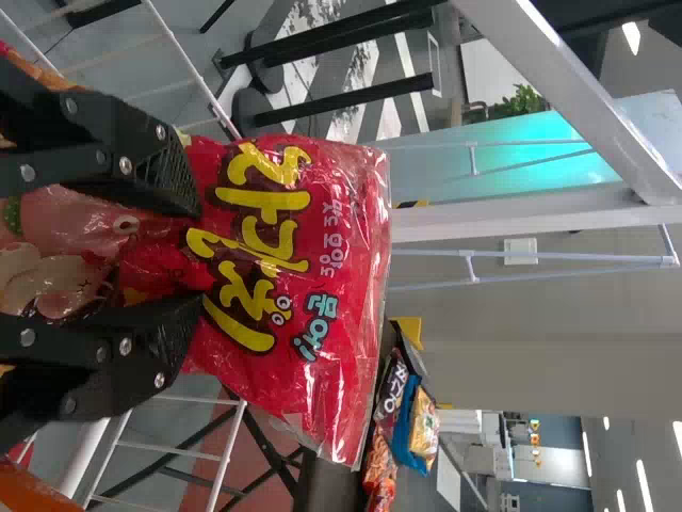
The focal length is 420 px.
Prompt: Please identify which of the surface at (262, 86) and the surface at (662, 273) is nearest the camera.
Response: the surface at (662, 273)

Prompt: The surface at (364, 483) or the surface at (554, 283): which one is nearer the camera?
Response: the surface at (364, 483)

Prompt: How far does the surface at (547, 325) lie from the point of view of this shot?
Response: ~4.5 ft

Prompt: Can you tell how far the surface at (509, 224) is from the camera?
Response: ~0.8 ft

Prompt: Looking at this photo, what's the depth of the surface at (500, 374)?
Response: ~5.4 ft

